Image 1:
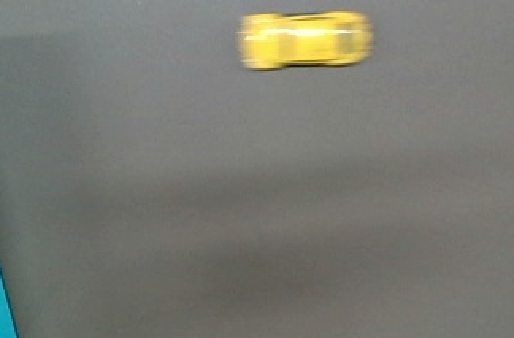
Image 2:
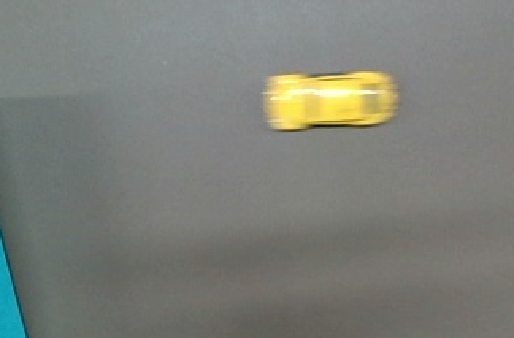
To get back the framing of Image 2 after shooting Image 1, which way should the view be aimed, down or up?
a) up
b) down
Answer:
a
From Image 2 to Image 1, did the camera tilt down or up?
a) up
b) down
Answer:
b
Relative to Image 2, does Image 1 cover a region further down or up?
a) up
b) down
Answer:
b
